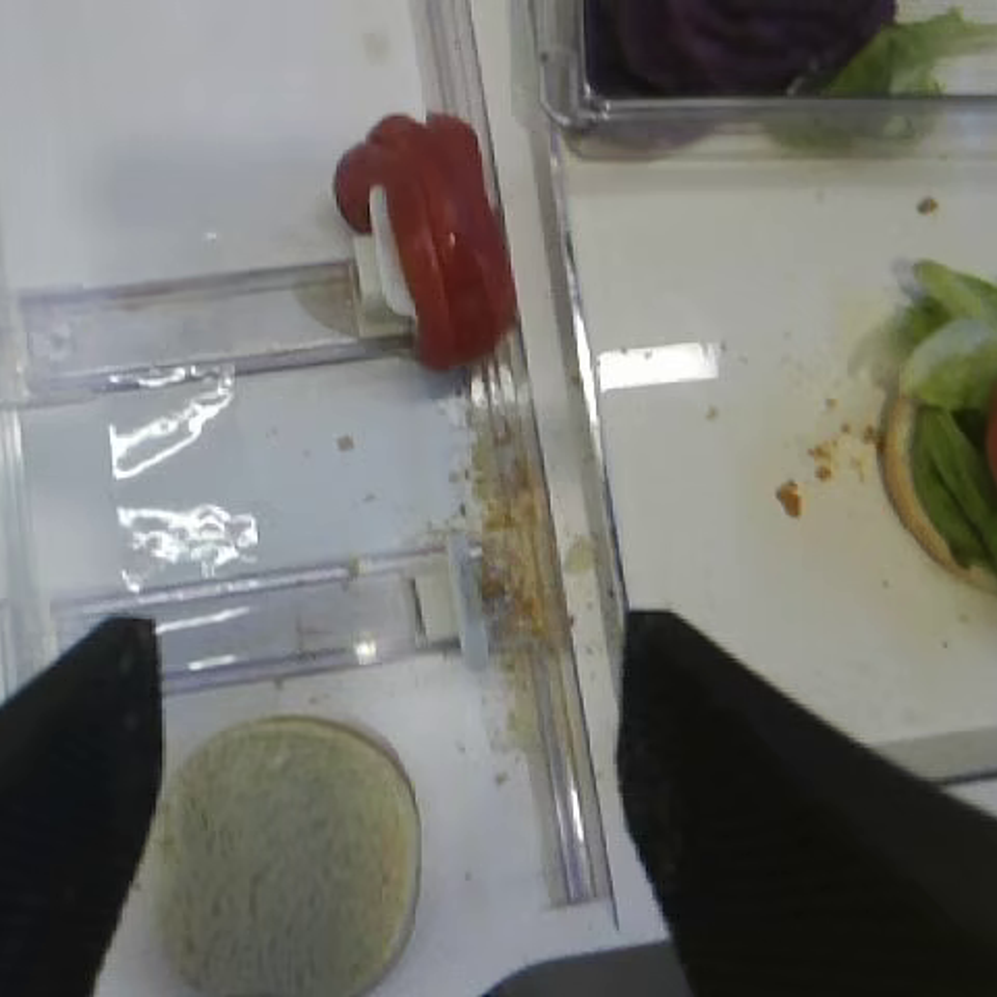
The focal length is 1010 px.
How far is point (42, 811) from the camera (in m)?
0.084
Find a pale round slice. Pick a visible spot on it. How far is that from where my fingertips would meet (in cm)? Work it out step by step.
Where the fingertips would meet: at (393, 686), depth ≈ 12.1 cm
Pale round slice: at (283, 854), depth ≈ 31.9 cm
Ahead = object depth − fingertip depth = 31.9 − 12.1 = 19.8 cm
Right of the fingertips ≈ -3.3 cm
Down from the fingertips ≈ 9.8 cm
Distance = √(ahead² + right² + down²) = √(19.8² + (-3.3)² + 9.8²) = 22.3 cm
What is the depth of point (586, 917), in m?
0.336
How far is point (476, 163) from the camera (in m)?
0.312
